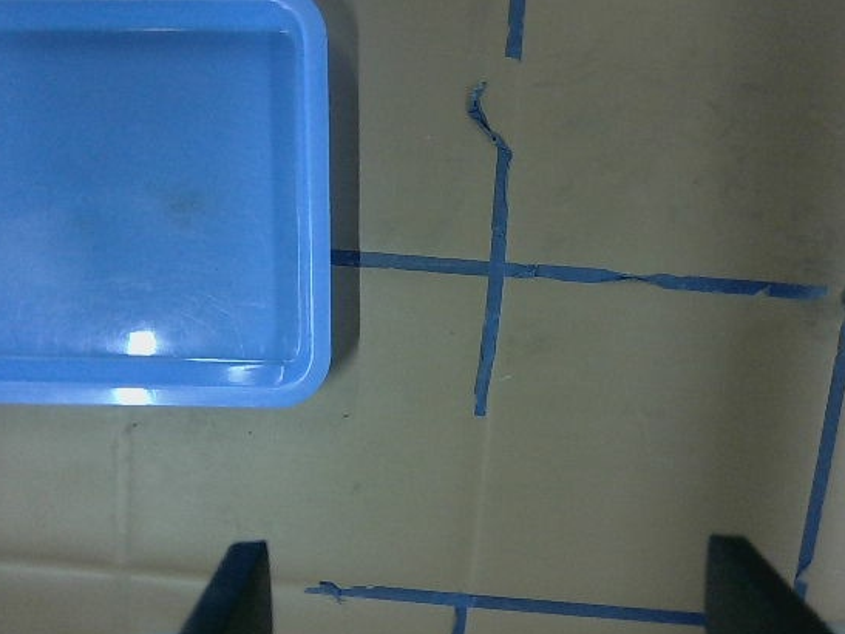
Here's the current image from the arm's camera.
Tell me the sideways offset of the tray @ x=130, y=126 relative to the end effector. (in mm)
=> Left 209 mm.
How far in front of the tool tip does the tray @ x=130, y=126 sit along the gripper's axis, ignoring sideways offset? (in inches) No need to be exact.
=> 13 in.
